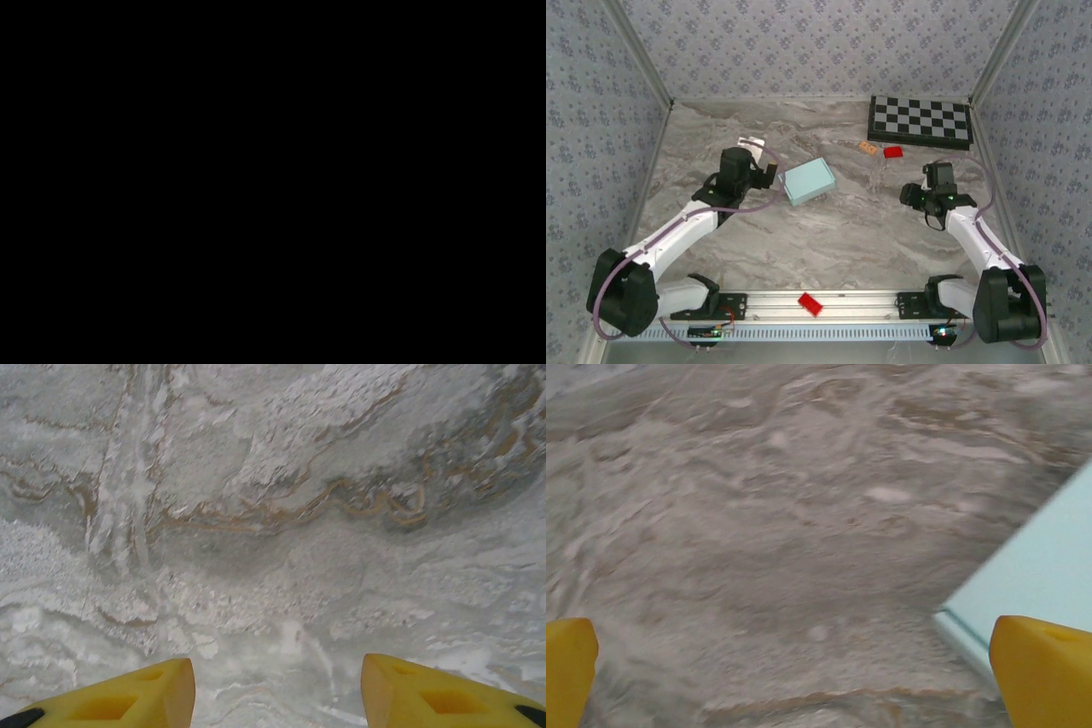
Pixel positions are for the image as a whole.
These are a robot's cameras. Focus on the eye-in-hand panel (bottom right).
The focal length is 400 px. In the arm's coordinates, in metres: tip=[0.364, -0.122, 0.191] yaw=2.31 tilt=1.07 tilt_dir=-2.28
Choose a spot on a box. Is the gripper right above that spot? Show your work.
Box: pixel (1047, 572)
Going straight down, the gripper lands at: (856, 715)
Gap right in the picture: about 0.112 m
Gap up in the picture: about 0.060 m
Picture right, in the arm's axes = (cos(yaw), sin(yaw)) = (cos(2.31), sin(2.31)) = (-0.674, 0.739)
Picture up, in the arm's axes = (-sin(yaw), cos(yaw)) = (-0.739, -0.674)
Move = gap right * picture right + gap up * picture up = 0.112 * (-0.674, 0.739) + 0.060 * (-0.739, -0.674) = (-0.120, 0.042) m
Target = tip + move = (0.364, -0.122) + (-0.120, 0.042) = (0.244, -0.080) m
Length of the move = sqrt((-0.120)^2 + 0.042^2) = 0.127 m
Lined up (within 0.02 m)? 0.127 >= 0.02, so no
